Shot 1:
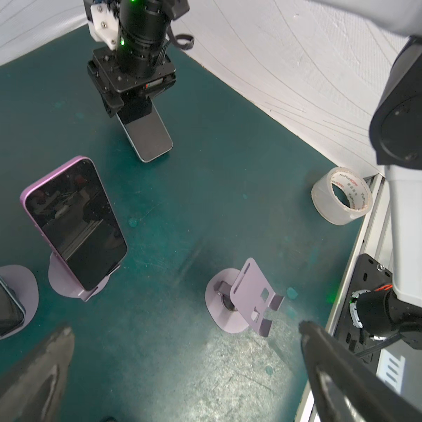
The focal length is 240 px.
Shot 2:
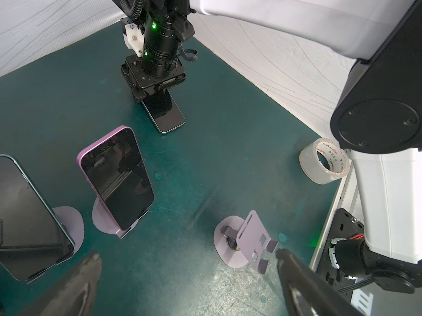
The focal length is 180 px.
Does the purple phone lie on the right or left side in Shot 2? left
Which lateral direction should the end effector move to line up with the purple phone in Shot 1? left
